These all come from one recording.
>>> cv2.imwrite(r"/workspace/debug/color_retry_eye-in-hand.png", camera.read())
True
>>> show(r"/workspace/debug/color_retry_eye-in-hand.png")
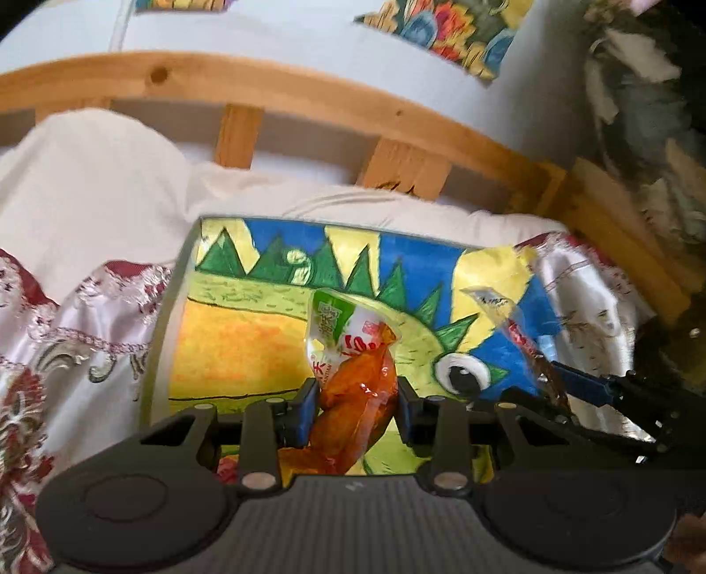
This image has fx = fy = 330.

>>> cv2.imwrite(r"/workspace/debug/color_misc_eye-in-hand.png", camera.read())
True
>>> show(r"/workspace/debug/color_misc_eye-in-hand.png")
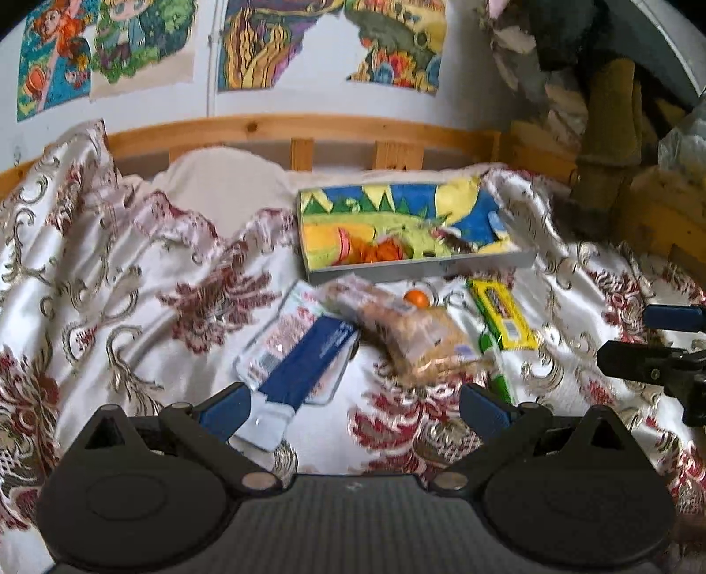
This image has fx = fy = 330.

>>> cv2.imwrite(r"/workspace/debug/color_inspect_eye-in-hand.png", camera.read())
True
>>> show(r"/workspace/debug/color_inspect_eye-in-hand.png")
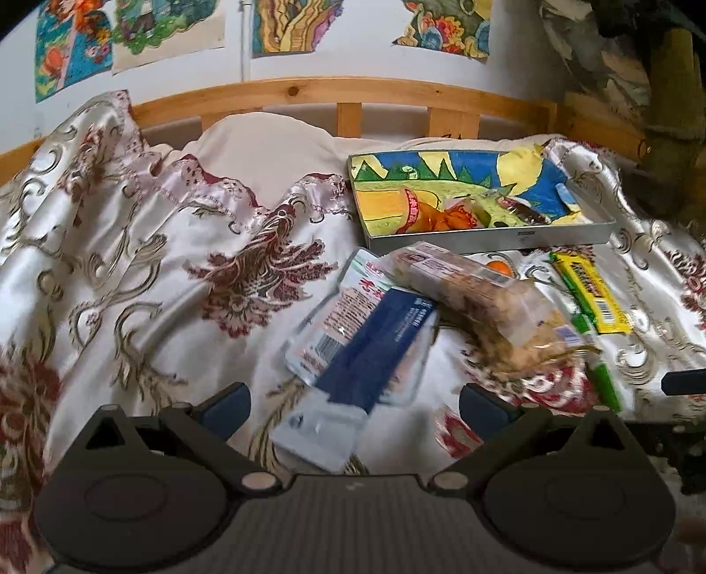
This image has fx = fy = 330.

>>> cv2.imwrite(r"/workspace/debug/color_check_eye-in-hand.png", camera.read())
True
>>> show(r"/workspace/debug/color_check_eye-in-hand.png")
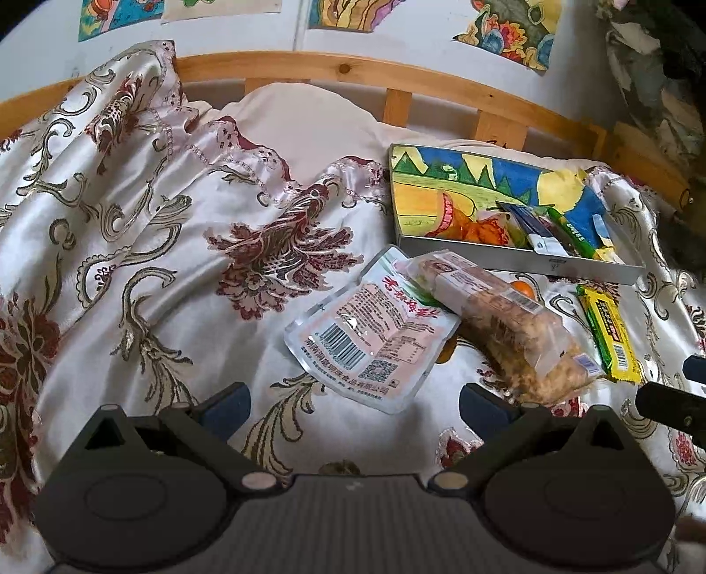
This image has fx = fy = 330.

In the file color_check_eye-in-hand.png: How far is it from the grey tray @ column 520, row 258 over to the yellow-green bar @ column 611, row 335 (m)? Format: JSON {"result_m": 0.130}
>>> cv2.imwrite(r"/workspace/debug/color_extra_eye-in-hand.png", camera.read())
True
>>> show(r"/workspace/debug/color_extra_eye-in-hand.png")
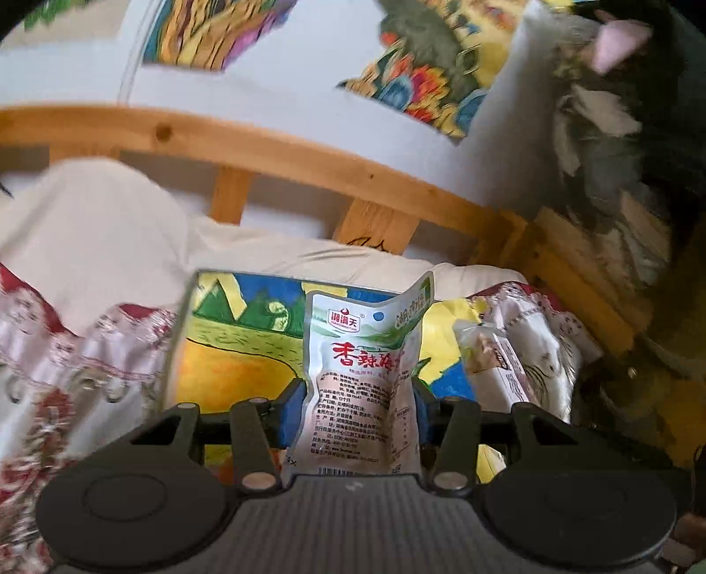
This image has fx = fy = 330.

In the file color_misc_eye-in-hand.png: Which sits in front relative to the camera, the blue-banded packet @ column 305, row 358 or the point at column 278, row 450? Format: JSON {"result": "point at column 278, row 450"}
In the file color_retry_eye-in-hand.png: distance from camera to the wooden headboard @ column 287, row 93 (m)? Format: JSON {"result_m": 0.301}
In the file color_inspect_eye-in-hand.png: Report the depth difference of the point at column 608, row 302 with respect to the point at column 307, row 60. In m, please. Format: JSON {"result_m": -0.268}
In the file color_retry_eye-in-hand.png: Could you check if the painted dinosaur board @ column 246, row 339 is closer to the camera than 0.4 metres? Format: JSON {"result": true}
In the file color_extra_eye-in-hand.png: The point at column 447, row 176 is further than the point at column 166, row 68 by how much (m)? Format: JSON {"result_m": 0.240}
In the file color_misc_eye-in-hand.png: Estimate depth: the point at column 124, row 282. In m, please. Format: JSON {"result_m": 0.291}
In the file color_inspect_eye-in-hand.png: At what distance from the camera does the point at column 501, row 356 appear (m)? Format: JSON {"result_m": 0.213}
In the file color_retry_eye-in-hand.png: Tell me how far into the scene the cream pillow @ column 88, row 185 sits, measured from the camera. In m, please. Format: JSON {"result_m": 0.210}
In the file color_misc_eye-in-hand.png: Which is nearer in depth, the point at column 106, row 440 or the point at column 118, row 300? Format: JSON {"result": "point at column 106, row 440"}
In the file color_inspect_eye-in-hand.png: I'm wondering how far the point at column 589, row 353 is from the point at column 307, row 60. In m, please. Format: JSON {"result_m": 0.678}
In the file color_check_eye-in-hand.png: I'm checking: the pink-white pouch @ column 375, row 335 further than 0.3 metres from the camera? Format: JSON {"result": false}
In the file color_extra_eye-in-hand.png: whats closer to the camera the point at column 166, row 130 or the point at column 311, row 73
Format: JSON {"result": "point at column 166, row 130"}
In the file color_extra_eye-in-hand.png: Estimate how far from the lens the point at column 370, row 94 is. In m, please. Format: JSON {"result_m": 0.413}
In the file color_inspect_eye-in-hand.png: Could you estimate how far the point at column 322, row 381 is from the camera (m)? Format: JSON {"result_m": 0.194}
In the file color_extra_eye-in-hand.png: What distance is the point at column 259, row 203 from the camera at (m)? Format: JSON {"result_m": 0.428}
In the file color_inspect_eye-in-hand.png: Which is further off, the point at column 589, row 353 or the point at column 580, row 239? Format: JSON {"result": "point at column 580, row 239"}
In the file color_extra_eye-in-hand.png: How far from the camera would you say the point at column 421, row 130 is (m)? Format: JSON {"result_m": 0.470}
